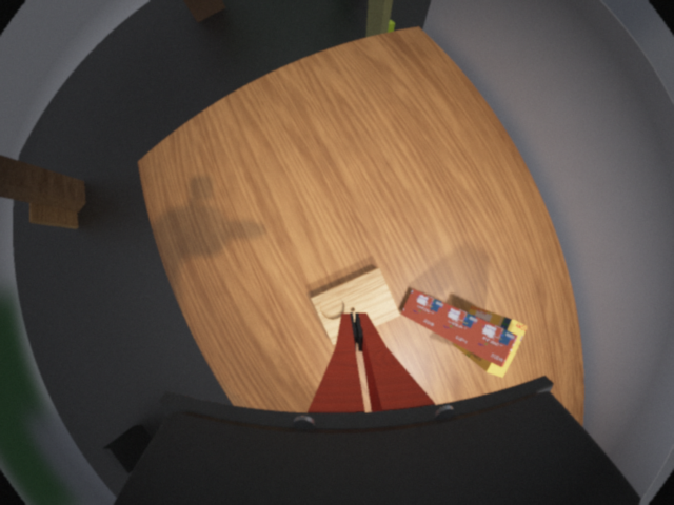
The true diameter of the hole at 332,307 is 4.1 centimetres.
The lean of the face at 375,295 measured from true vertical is 90 deg.
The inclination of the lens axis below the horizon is 87 deg.
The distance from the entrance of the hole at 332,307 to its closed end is 0.9 centimetres.
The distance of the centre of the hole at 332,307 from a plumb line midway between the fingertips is 5.6 centimetres.
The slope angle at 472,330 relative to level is 49 deg.
